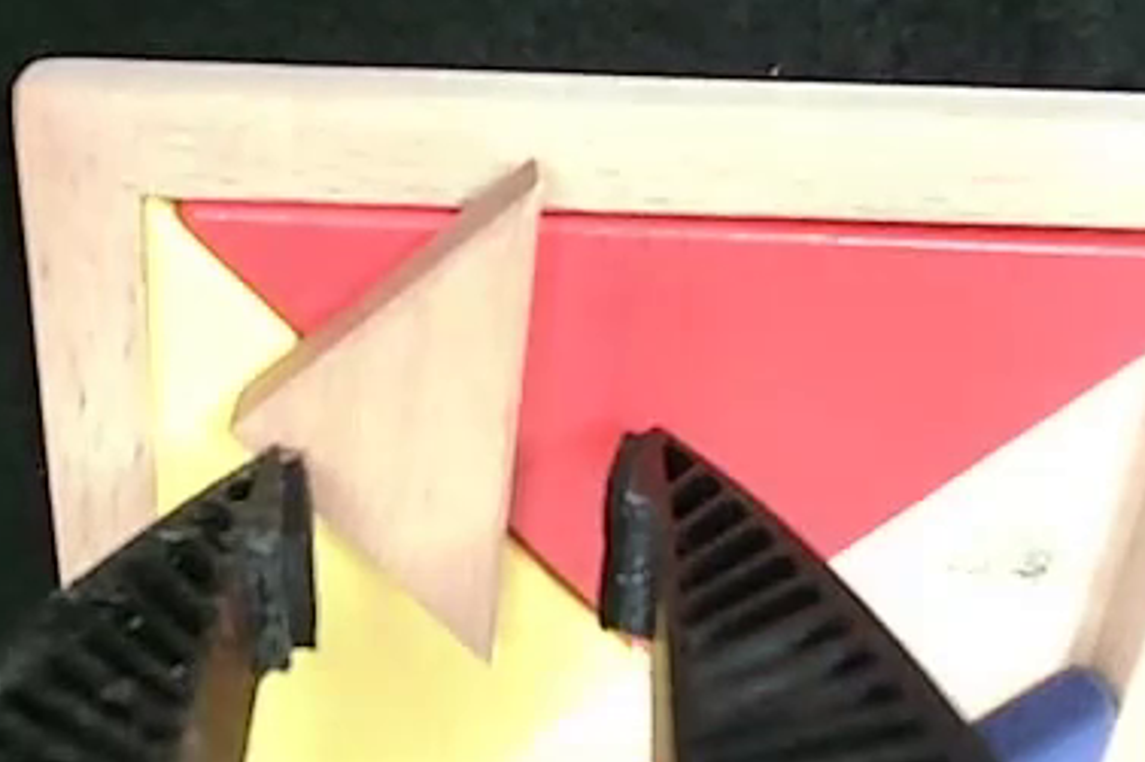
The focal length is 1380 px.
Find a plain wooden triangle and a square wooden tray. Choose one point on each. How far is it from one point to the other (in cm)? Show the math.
Plain wooden triangle: pixel (408, 408), depth ≈ 12.4 cm
Square wooden tray: pixel (678, 119), depth ≈ 11.8 cm
Difference in the image plane ≈ 3.4 cm
Depth difference = 12.4 − 11.8 = 0.6 cm
Total distance = √(difference in the image plane² + depth difference²) = √(3.4² + 0.6²) = 3.5 cm
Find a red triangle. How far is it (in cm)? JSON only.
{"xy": [894, 347], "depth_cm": 12.7}
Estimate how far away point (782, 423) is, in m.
0.131
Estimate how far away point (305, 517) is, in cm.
12.6
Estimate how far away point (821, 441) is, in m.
0.132
